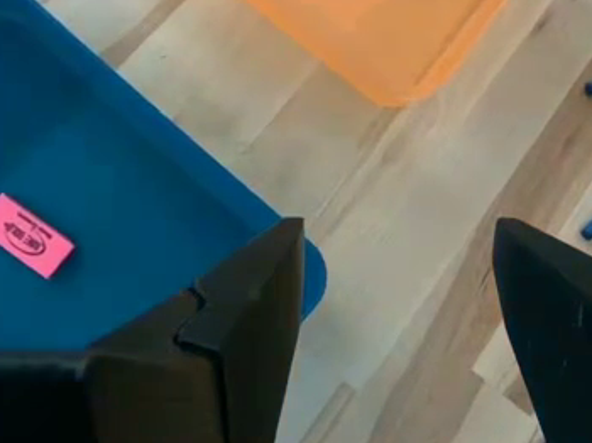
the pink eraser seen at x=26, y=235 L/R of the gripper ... left
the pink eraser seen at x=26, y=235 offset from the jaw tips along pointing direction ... 15 centimetres
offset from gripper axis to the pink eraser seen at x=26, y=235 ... 18 centimetres left, then 8 centimetres down
